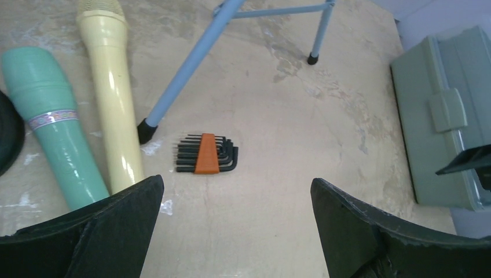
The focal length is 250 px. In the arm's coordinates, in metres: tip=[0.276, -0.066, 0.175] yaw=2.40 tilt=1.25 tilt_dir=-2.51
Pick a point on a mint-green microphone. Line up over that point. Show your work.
Mint-green microphone: pixel (52, 133)
Spot straight below the gripper: (164, 205)
Offset right in the picture ≈ -0.110 m
Offset up in the picture ≈ 0.049 m
Picture right, in the arm's axes = (cos(yaw), sin(yaw)) = (cos(2.40), sin(2.40)) = (-0.737, 0.675)
Picture up, in the arm's axes = (-sin(yaw), cos(yaw)) = (-0.675, -0.737)
Move = offset right * picture right + offset up * picture up = -0.110 * (-0.737, 0.675) + 0.049 * (-0.675, -0.737) = (0.048, -0.110) m
Target = tip + move = (0.276, -0.066) + (0.048, -0.110) = (0.324, -0.176) m
Length of the move = sqrt(0.048^2 + (-0.110)^2) = 0.120 m
Already lined up (within 0.02 m)? 0.120 >= 0.02, so no
